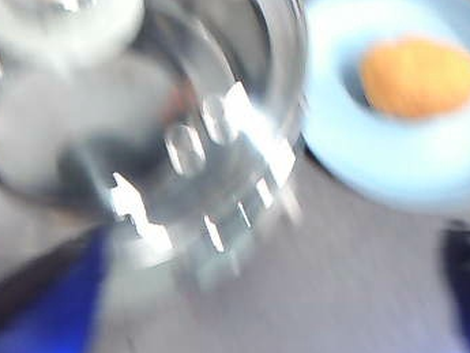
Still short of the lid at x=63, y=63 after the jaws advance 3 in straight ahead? yes
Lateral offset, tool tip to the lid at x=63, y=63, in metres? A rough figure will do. The lateral move that lines the hand up with the lid at x=63, y=63 is 0.10 m to the left.
